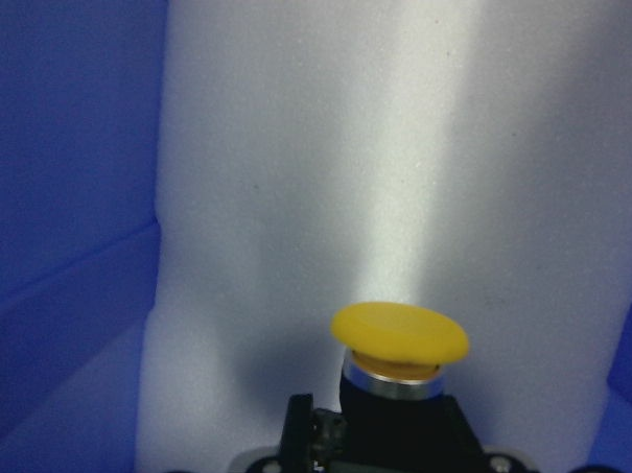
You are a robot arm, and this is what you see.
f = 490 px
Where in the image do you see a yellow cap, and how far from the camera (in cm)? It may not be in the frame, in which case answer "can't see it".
[399, 333], 15 cm
